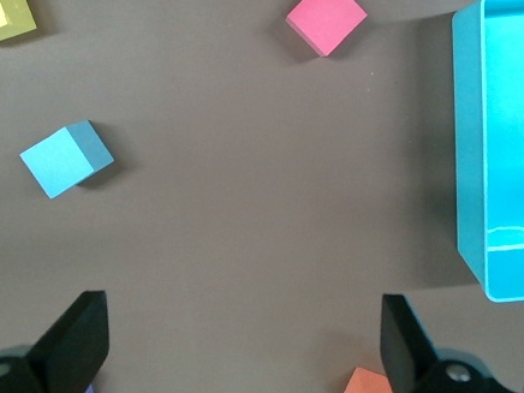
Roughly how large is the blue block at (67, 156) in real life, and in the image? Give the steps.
Physical size ≈ 7.9 cm
Edges: (35, 177), (99, 137)
Apparent size = sqrt((99 - 35)^2 + (177 - 137)^2) = 75 px
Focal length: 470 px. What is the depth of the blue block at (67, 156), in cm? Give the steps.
Distance from the camera = focal length * physical size / apparent size = 470 * 7.9 / 75 = 49.5 cm
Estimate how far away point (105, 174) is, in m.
0.559
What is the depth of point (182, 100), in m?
0.546
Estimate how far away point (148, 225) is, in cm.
57.0
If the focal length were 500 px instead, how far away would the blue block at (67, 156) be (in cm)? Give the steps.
Distance from the camera = focal length * physical size / apparent size = 500 * 7.9 / 75 = 52.7 cm
